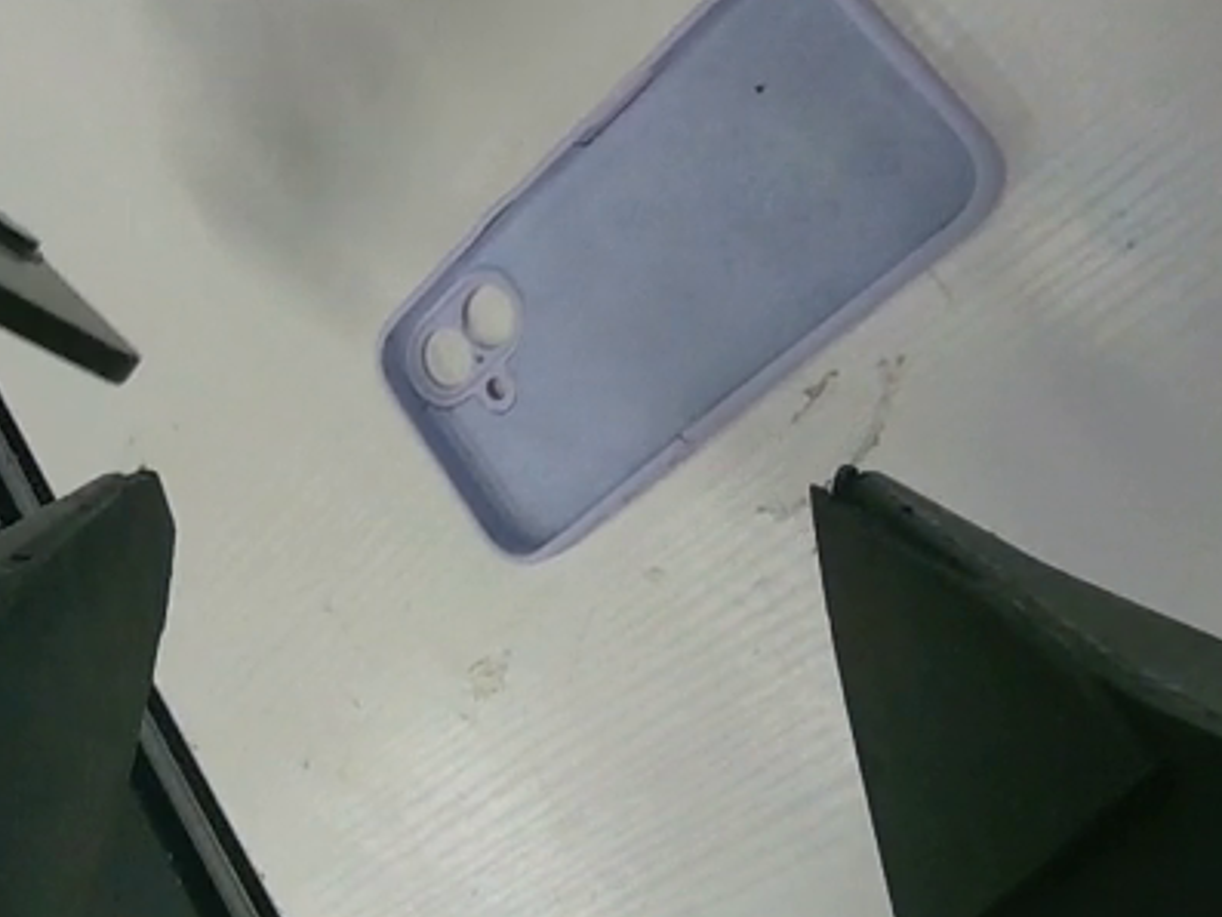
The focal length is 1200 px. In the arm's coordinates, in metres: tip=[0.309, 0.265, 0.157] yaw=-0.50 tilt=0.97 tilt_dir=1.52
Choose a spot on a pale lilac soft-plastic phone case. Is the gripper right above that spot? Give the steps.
Pale lilac soft-plastic phone case: at (783, 164)
Where the gripper would land: (830, 414)
Gap right in the picture ≈ -0.010 m
Gap up in the picture ≈ 0.055 m
Picture right, in the arm's axes = (cos(yaw), sin(yaw)) = (cos(-0.50), sin(-0.50)) = (0.878, -0.479)
Picture up, in the arm's axes = (-sin(yaw), cos(yaw)) = (0.479, 0.878)
Move = gap right × picture right + gap up × picture up = -0.010 × (0.878, -0.479) + 0.055 × (0.479, 0.878) = (0.018, 0.053) m
Target = tip + move = (0.309, 0.265) + (0.018, 0.053) = (0.327, 0.318) m
Distance to move = √(0.018² + 0.053²) = 0.056 m
Lined up (within 0.02 m)? 0.056 ≥ 0.02, so no
